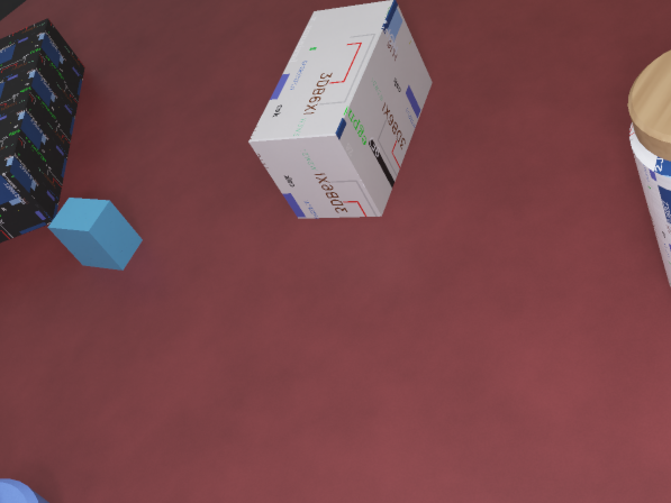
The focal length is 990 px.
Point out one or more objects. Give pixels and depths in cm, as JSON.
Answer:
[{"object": "block", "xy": [96, 232], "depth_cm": 65.3}, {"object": "box", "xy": [344, 112], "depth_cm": 56.6}]

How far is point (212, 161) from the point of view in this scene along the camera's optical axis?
2.345 feet

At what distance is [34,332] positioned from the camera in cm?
67.0

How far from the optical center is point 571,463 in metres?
0.448

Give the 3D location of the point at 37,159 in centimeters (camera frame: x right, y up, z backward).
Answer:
(-22.4, 6.9, -75.1)

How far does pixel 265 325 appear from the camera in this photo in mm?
585

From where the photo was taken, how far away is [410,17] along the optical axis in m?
0.731

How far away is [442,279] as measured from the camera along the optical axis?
0.552 m

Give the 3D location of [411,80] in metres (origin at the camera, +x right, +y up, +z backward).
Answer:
(0.050, 0.111, -0.641)

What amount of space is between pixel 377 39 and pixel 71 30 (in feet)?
1.473

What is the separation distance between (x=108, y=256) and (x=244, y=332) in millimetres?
133

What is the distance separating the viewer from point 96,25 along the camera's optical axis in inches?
36.71

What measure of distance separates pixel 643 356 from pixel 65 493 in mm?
326

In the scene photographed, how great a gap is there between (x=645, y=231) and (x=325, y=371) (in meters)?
0.186

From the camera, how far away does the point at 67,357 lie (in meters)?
0.639
